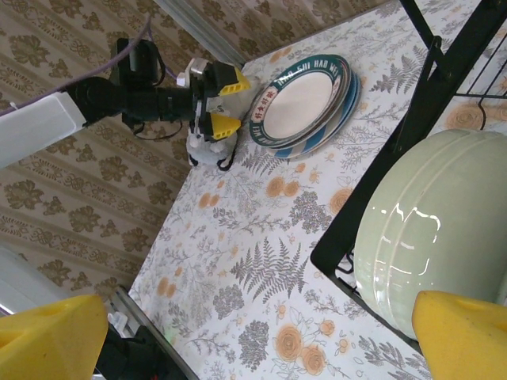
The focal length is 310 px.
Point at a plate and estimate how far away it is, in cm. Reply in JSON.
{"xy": [296, 100], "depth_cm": 58.7}
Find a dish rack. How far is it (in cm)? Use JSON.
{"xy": [444, 71], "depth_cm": 32.1}
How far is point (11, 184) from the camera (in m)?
0.656
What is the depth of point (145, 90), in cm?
48.9
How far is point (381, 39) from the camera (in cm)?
52.2
